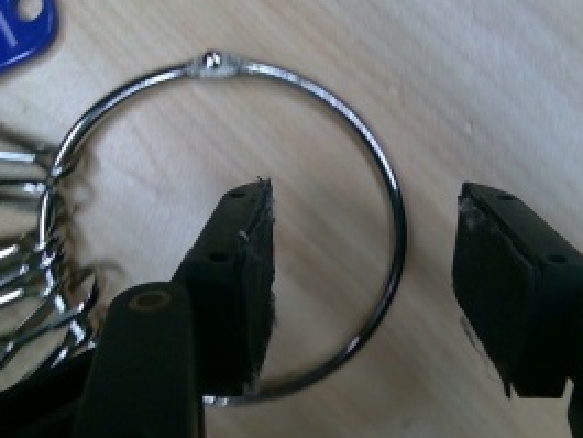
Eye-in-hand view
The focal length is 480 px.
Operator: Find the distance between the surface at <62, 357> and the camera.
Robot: ~12.7 centimetres
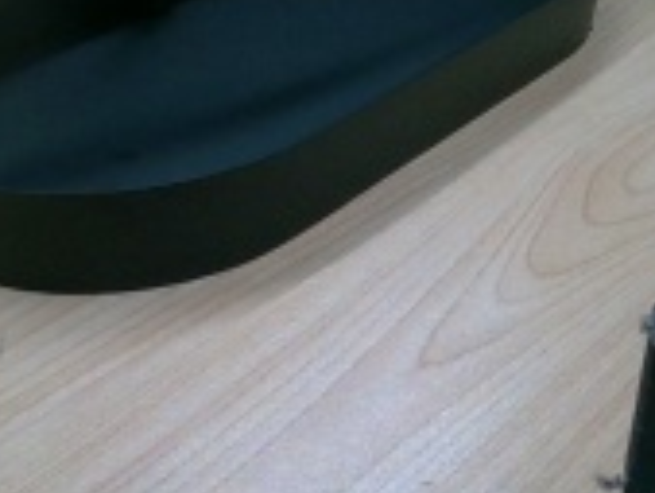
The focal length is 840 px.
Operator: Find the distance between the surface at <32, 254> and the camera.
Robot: ~20.8 centimetres
